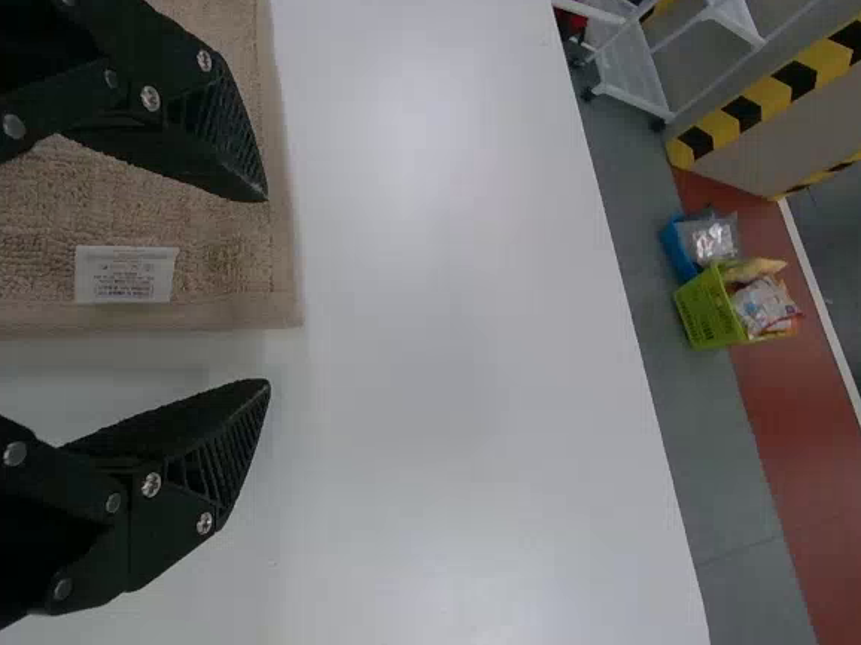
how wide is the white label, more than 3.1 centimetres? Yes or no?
No
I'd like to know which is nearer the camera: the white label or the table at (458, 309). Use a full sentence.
When the white label and the table are compared by distance to the camera, the closer is the white label.
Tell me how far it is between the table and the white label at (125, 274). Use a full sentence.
The vector from the table to the white label has a length of 13.5 centimetres.
